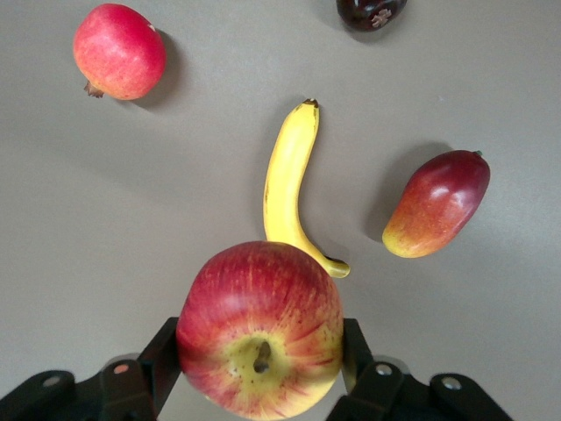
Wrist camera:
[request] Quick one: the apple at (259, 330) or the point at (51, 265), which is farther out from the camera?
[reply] The point at (51, 265)
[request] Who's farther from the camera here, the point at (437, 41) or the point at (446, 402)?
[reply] The point at (437, 41)
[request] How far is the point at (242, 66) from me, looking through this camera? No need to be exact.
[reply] Roughly 14 inches
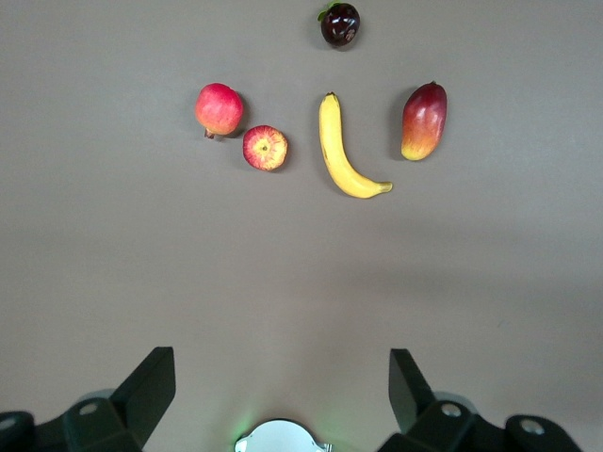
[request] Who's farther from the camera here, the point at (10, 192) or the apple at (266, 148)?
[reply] The point at (10, 192)
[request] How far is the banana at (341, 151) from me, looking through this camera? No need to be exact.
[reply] Roughly 24 inches
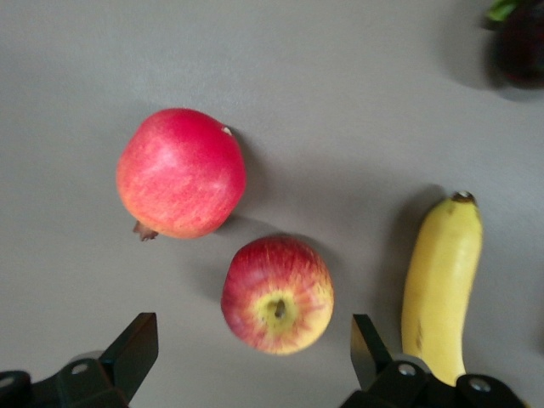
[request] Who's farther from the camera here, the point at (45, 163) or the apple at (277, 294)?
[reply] The point at (45, 163)
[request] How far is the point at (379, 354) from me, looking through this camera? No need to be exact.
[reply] Roughly 5 inches
